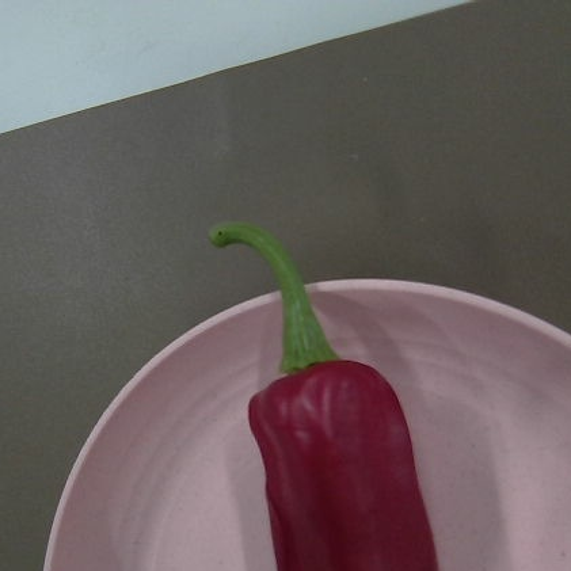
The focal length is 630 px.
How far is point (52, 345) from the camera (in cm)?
25.6
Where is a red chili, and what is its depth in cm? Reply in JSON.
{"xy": [351, 532], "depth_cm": 15.9}
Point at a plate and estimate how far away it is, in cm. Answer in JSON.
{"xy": [544, 446], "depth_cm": 17.3}
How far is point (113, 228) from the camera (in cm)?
25.2
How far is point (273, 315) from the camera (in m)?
0.193
